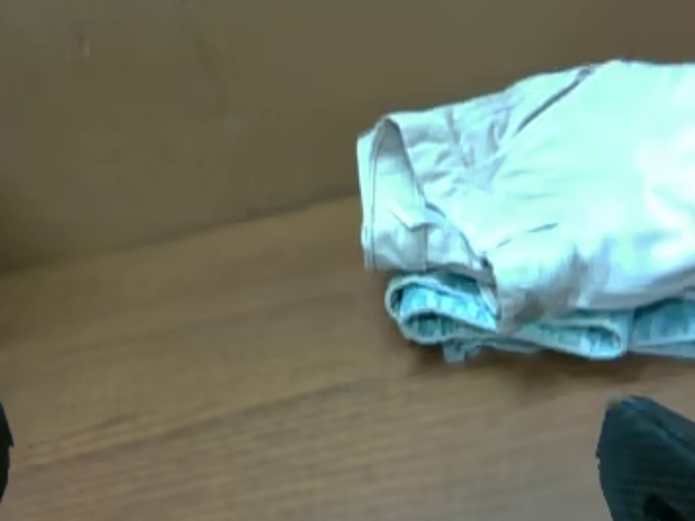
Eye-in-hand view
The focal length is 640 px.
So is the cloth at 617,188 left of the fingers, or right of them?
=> right
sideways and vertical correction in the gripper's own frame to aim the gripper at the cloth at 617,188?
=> Right: 19.2 cm / down: 8.5 cm.
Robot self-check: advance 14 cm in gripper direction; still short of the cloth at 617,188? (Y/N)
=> Y.
